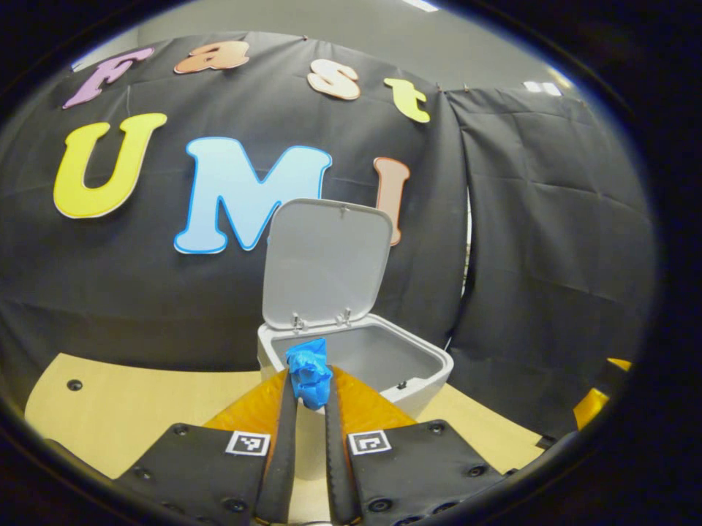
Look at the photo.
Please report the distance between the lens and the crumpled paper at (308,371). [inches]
4.6in.
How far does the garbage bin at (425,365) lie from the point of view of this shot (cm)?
30.9cm.
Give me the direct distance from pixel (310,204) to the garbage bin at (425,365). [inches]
12.1in.
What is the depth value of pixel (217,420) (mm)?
66mm.
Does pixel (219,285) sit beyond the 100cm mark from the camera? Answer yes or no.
No.
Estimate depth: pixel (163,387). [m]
0.340m.
